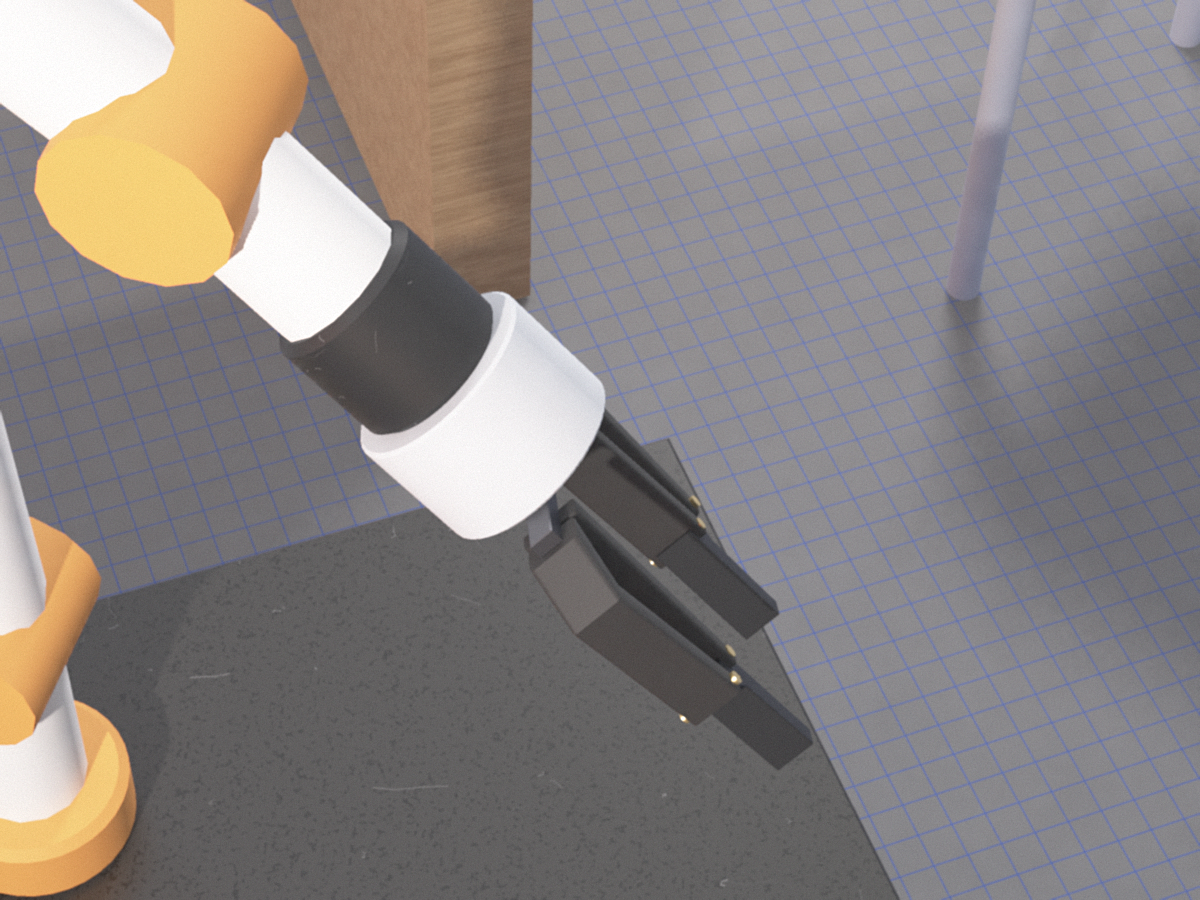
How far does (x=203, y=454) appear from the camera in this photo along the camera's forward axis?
2.233 meters

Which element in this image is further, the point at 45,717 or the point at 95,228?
the point at 45,717

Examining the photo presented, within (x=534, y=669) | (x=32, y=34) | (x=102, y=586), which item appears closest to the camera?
(x=32, y=34)

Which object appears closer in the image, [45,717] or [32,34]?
[32,34]

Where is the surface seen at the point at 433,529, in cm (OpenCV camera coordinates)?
(-7.7, 3.7, 130.8)

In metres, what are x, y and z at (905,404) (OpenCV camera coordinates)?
(0.246, -0.037, 2.282)

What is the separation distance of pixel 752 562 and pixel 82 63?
1401 mm

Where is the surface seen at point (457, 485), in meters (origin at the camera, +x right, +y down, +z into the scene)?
(-0.045, 0.011, 0.894)

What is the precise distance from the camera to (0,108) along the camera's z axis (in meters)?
2.463

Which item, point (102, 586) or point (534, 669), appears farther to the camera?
point (102, 586)

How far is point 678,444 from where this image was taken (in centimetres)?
225.1

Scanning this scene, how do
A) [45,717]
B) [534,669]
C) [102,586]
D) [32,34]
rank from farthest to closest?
[102,586], [534,669], [45,717], [32,34]

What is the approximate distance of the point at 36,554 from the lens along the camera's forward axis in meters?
1.067

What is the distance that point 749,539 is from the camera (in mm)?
2195

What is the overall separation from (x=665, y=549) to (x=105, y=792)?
311mm

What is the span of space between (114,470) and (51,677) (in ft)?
3.782

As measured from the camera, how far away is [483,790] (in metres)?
1.222

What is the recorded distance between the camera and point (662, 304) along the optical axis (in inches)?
92.21

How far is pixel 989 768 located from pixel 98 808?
102.9 centimetres

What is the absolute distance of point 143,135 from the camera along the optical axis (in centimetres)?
81.7

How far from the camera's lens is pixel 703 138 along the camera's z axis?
8.076 ft

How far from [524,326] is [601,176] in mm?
1546

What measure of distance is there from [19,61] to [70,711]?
0.393m
